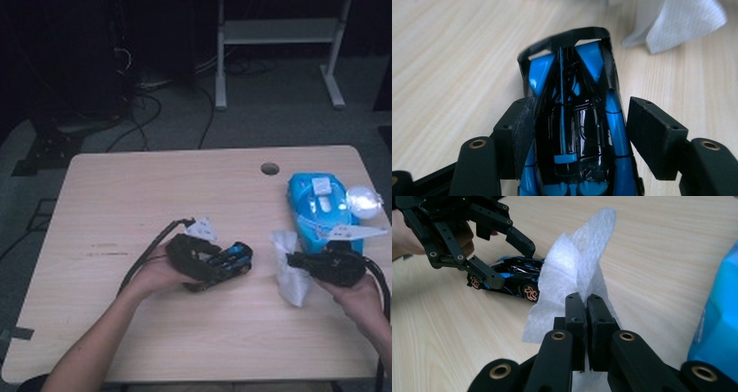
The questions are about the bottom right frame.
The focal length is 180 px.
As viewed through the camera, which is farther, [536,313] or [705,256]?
[705,256]

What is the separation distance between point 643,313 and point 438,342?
24.2cm

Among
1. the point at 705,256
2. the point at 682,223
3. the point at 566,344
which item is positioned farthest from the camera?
the point at 682,223

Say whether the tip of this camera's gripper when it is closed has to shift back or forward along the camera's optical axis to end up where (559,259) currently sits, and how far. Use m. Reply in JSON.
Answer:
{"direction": "forward", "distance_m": 0.037}

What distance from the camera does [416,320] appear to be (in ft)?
0.847

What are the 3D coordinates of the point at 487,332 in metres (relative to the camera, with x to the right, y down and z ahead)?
(-0.091, 0.045, 0.209)

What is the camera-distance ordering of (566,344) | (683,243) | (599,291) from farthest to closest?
(683,243)
(599,291)
(566,344)

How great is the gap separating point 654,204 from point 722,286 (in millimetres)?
232

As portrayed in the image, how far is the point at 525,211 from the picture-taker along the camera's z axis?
41.8cm

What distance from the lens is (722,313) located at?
0.095 metres

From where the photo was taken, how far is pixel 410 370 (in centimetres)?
20.2

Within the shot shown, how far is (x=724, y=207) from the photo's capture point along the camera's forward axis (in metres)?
0.238

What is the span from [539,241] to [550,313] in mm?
208

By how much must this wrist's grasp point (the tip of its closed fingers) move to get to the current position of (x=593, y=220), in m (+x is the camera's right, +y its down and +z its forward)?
(0.013, -0.061, 0.019)

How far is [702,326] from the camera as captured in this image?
11.1 cm

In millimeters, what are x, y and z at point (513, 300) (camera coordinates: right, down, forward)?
(-66, 8, 232)

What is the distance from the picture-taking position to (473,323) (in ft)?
0.735

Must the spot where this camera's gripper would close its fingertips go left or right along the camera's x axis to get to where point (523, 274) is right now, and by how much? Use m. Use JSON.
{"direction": "left", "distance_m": 0.058}

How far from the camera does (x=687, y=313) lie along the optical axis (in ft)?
0.527

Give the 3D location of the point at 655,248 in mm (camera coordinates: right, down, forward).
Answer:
(115, -57, 224)

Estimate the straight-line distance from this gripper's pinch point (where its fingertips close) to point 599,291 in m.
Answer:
0.022

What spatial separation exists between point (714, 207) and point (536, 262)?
0.257m

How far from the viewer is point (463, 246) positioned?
0.235 metres

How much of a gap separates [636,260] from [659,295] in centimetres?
6.0

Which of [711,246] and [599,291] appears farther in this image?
[711,246]

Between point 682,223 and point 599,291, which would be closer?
point 599,291

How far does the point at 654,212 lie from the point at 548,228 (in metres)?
0.180
